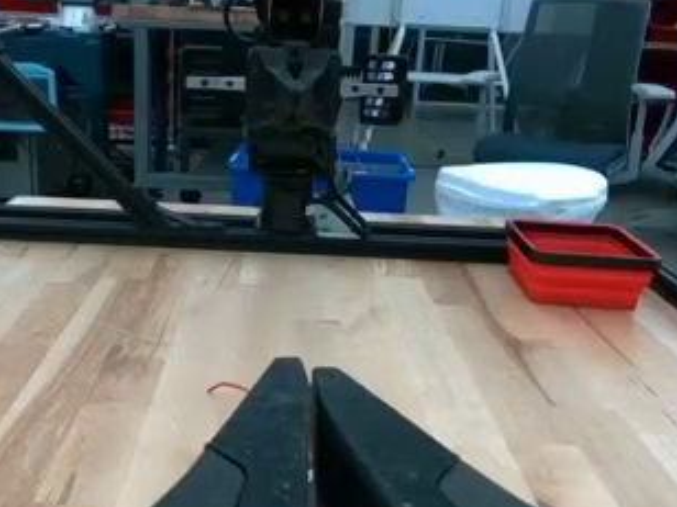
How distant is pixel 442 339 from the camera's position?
1.931 ft

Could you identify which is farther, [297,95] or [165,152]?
[165,152]

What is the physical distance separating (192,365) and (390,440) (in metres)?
0.447

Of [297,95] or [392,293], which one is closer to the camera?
[297,95]

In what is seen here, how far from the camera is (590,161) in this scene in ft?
9.306

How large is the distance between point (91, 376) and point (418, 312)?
29.0 centimetres

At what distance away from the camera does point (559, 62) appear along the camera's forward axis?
3.104 m

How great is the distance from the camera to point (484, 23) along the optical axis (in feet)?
16.293

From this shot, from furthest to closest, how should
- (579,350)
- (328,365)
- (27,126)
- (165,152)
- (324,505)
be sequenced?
(165,152) > (27,126) > (579,350) > (328,365) > (324,505)

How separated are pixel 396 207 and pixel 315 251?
58.39 inches

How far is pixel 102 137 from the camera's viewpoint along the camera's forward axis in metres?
2.521

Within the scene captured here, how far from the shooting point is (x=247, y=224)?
0.800 metres

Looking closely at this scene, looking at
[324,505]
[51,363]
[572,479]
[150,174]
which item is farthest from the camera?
[150,174]

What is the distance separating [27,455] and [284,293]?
308 millimetres

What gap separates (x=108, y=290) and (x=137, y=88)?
2034mm

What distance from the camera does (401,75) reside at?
60.7 cm

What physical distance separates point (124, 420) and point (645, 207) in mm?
3846

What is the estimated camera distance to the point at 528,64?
3.196 m

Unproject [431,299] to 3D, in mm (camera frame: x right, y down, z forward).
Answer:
(82, 42, 666)

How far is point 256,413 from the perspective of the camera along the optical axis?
0.083 m

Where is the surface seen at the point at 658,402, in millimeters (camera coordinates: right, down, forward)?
(217, 103, 518)

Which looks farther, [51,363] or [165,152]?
[165,152]

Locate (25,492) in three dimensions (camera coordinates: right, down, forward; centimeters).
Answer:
(-16.5, 12.7, 35.4)
